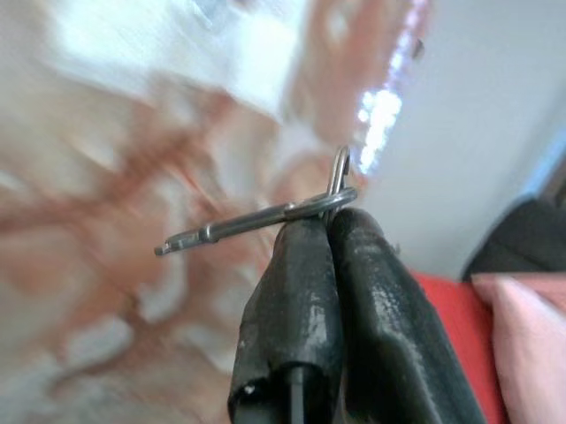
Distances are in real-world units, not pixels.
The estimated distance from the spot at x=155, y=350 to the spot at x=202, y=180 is 3.9 inches.
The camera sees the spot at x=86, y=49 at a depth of 4.5 inches.
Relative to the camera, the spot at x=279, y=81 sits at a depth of 6.9 inches.
